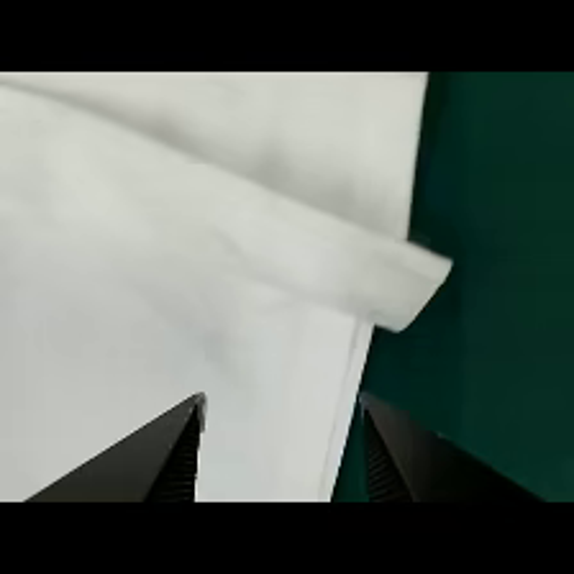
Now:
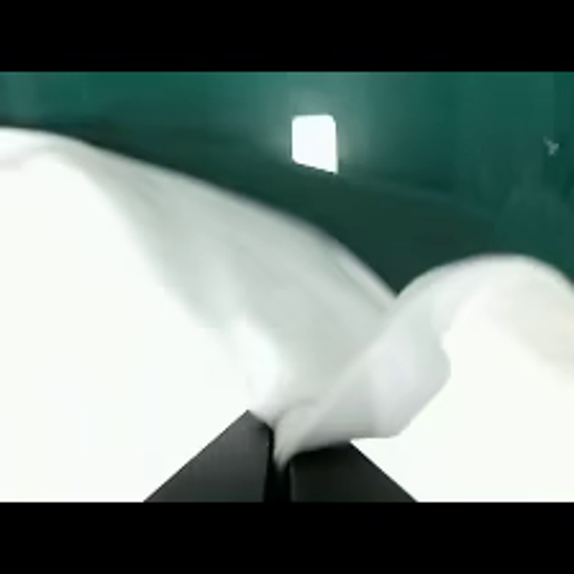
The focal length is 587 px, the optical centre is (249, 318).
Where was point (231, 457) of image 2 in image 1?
on the gripper
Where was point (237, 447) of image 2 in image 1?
on the gripper
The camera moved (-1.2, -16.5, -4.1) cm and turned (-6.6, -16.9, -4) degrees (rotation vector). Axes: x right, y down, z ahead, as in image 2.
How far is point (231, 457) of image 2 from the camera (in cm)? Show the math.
Same point in image 1: it moves with the camera, so can't triangulate
Depth by eye ~ 12.2 cm
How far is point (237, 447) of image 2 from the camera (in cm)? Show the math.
Same point in image 1: it moves with the camera, so can't triangulate
Depth by eye ~ 12.8 cm
